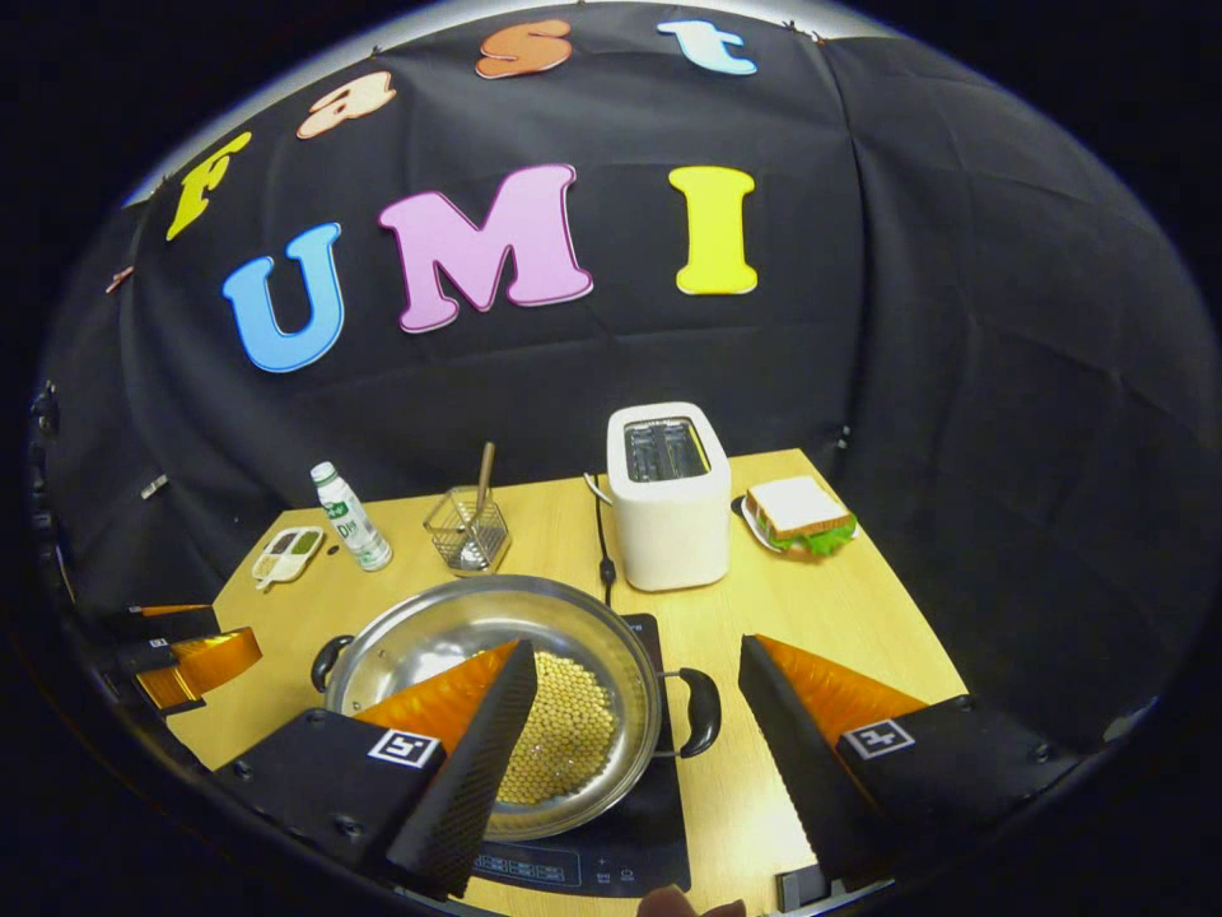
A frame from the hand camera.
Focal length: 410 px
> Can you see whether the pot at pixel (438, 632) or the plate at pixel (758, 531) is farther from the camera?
Between the pot at pixel (438, 632) and the plate at pixel (758, 531), the one lying at greater depth is the plate.
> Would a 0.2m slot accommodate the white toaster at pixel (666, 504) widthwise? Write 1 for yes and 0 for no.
1
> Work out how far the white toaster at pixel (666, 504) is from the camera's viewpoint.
The camera is separated from the white toaster at pixel (666, 504) by 398mm.
